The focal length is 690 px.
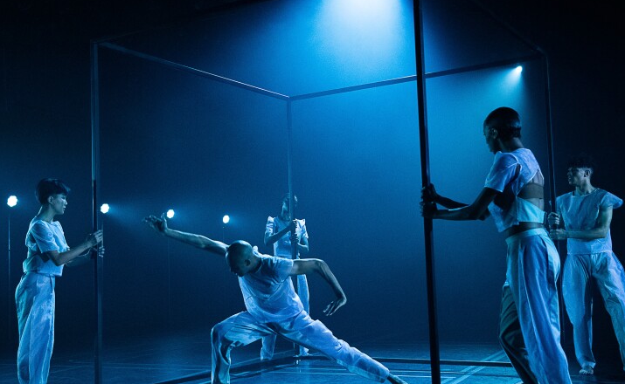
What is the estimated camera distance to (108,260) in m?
11.0

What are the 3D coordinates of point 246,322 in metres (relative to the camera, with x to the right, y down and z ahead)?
(-0.48, 0.96, 5.05)

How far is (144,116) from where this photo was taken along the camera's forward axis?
1106cm

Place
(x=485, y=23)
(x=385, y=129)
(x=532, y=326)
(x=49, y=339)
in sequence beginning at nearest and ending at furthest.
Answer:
1. (x=532, y=326)
2. (x=49, y=339)
3. (x=485, y=23)
4. (x=385, y=129)

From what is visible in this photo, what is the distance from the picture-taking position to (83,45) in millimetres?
8926

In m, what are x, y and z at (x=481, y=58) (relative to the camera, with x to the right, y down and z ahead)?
(2.17, -1.71, 8.86)

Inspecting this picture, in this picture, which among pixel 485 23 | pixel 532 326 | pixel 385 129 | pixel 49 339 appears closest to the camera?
pixel 532 326

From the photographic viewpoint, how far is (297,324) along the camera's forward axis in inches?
196

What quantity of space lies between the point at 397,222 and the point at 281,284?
5597mm

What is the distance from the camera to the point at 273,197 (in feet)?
38.2

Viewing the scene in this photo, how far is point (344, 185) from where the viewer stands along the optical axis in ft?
35.6

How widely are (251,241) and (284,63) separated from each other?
149 inches

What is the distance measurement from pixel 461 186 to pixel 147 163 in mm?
5106

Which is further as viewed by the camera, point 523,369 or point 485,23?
point 485,23

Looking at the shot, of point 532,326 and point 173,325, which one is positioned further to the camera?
point 173,325

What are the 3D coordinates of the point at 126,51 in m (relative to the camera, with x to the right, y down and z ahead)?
(-1.45, -1.10, 5.36)

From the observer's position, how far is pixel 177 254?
11927 mm

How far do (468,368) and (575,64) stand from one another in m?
3.92

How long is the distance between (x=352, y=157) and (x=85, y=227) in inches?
173

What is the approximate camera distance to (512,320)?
3.71m

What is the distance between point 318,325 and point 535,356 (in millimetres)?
1882

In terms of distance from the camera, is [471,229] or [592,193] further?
[471,229]

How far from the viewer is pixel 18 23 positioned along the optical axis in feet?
26.3
